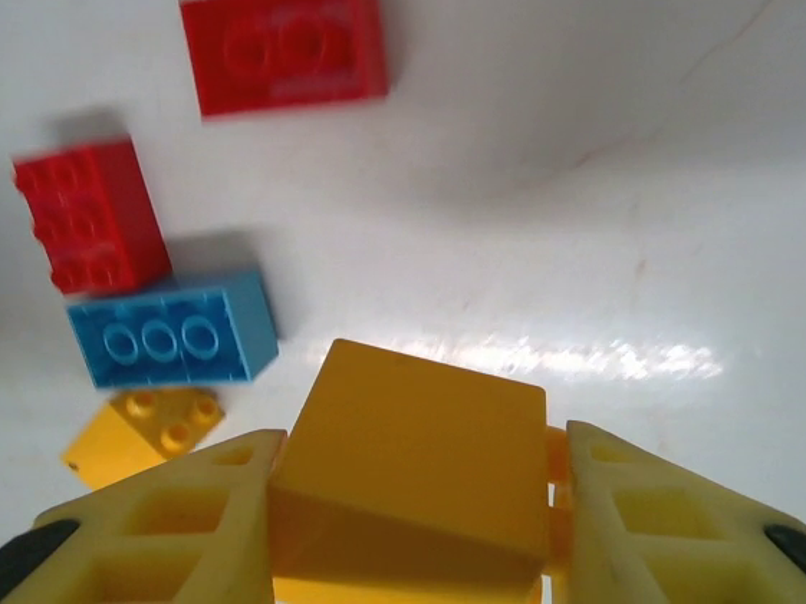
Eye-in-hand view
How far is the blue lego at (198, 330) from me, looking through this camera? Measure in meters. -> 0.179 meters
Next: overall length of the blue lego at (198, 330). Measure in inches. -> 2.6 inches
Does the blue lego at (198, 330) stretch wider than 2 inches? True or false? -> False
